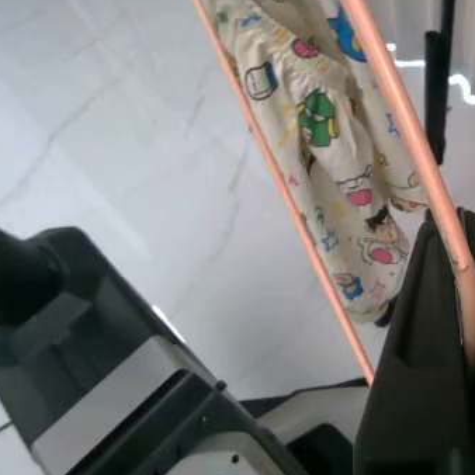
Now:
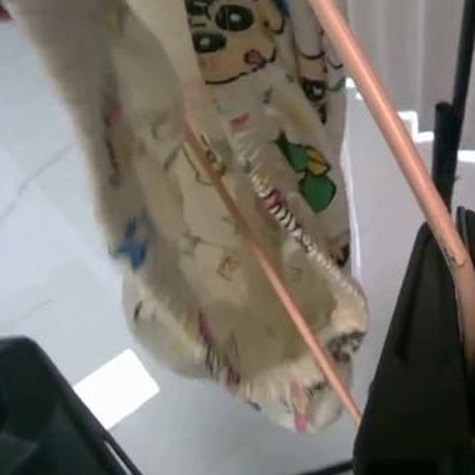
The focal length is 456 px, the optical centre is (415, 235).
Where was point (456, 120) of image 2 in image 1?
[444, 47]
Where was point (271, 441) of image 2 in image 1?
[291, 361]
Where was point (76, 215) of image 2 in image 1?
[108, 161]
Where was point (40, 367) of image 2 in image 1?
[89, 249]
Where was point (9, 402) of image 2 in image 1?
[67, 273]
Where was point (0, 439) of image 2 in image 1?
[63, 298]
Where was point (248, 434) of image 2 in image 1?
[269, 355]
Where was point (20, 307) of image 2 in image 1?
hidden
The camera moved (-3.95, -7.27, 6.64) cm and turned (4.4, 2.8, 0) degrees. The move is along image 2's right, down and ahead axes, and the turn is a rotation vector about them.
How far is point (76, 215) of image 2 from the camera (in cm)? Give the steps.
Same point in image 1: (108, 161)
Lens distortion: too large to triangulate
Depth ≈ 147.3 cm
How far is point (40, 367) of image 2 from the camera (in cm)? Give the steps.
Same point in image 1: (89, 249)
Lens distortion: too large to triangulate
Depth ≈ 43.4 cm
